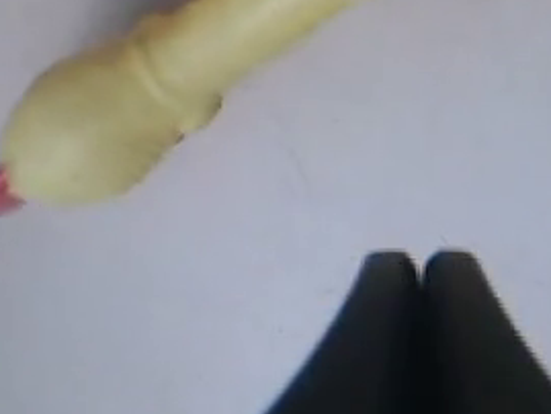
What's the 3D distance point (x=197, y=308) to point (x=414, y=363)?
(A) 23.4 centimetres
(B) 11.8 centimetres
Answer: A
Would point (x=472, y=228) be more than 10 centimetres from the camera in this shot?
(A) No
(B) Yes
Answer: B
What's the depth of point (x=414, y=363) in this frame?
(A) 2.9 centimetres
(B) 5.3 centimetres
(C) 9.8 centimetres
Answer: C
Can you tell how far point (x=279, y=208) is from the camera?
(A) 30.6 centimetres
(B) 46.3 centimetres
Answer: A
